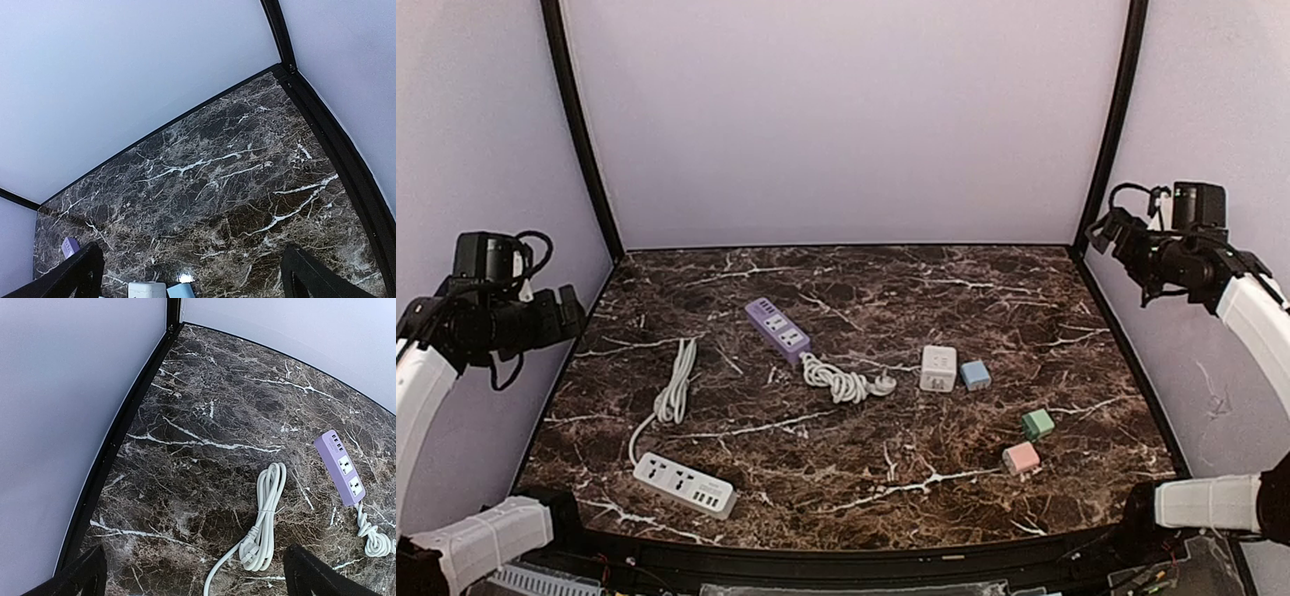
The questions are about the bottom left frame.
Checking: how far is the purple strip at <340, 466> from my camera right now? around 34.9 cm
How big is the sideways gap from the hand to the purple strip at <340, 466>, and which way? right 28.6 cm
